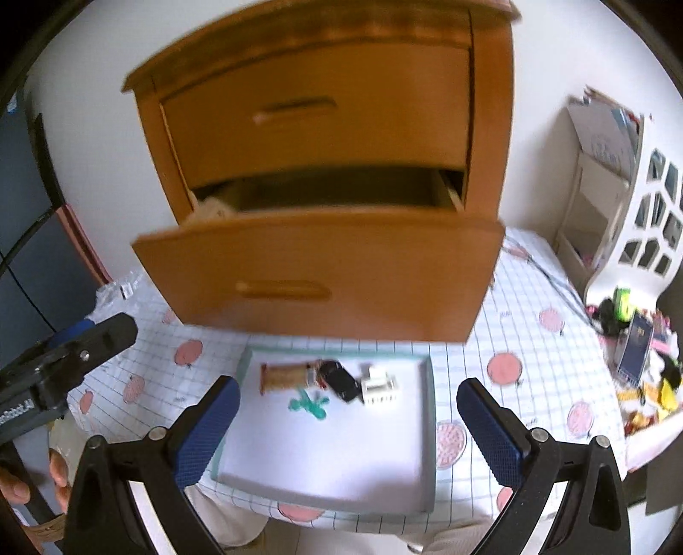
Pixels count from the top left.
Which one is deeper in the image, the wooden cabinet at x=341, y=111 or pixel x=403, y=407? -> pixel x=403, y=407
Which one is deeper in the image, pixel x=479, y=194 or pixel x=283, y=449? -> pixel x=283, y=449
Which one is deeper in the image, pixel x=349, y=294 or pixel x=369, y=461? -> pixel x=369, y=461
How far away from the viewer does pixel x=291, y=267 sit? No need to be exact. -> 23 centimetres
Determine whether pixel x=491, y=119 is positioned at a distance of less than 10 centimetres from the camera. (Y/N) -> N
